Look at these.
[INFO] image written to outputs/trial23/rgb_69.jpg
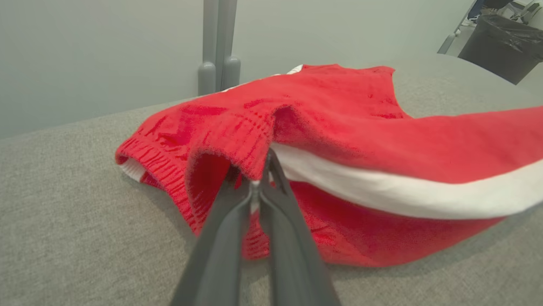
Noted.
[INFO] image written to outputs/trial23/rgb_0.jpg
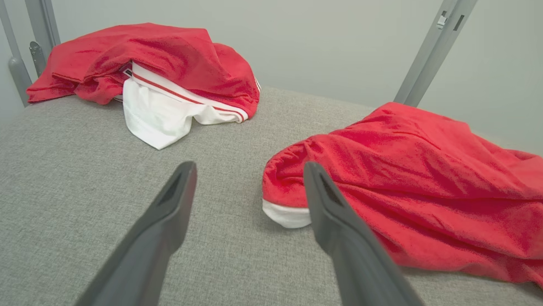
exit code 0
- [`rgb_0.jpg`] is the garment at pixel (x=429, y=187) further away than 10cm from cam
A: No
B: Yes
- B
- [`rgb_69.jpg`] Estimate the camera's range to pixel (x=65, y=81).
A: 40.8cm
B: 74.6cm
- A
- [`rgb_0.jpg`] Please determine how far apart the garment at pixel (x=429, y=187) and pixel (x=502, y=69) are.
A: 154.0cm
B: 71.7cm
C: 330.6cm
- B
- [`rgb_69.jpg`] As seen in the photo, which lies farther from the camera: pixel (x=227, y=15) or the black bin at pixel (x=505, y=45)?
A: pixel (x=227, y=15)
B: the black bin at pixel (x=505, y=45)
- B
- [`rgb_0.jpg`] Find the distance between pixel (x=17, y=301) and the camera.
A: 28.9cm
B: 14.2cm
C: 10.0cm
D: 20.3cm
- B
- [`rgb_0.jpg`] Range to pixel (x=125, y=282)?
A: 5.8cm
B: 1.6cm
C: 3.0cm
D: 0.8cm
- A
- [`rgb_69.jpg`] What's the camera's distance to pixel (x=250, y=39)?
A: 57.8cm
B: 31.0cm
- A
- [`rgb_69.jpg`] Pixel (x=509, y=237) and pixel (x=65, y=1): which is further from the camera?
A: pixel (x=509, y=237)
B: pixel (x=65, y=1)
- B
